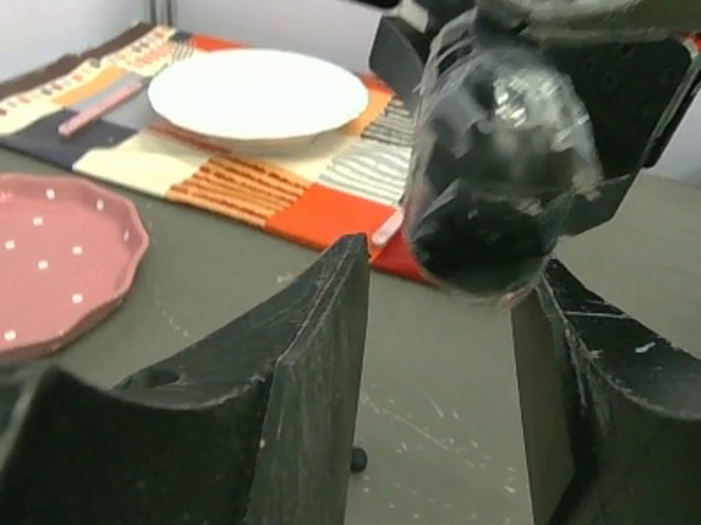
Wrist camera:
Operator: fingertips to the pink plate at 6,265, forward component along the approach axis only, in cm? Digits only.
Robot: 16.0
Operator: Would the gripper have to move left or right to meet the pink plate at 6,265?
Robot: left
